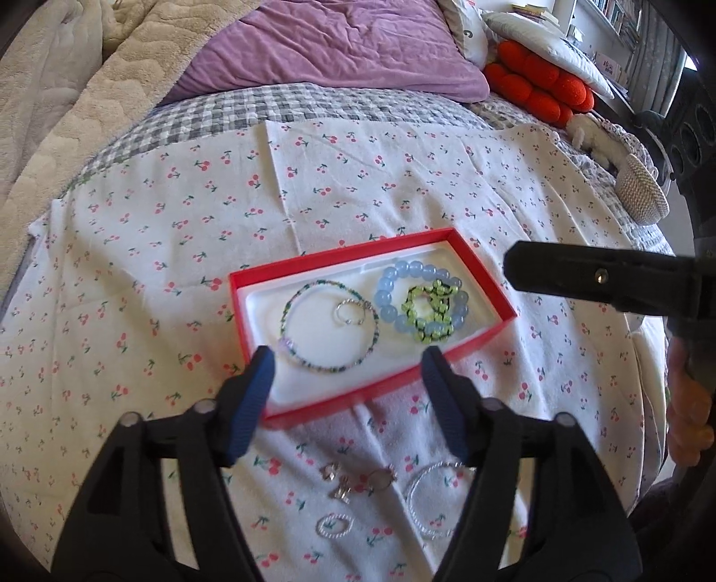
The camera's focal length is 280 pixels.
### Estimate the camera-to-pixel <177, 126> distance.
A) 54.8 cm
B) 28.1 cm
B)

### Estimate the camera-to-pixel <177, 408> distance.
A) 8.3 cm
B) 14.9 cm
B)

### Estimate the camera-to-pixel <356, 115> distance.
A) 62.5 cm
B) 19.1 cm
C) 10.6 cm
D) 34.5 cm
D)

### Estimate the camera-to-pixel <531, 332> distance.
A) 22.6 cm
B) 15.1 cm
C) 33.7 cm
A)

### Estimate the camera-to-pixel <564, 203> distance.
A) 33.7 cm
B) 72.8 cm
A)

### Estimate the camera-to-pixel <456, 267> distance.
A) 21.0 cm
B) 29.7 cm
A)

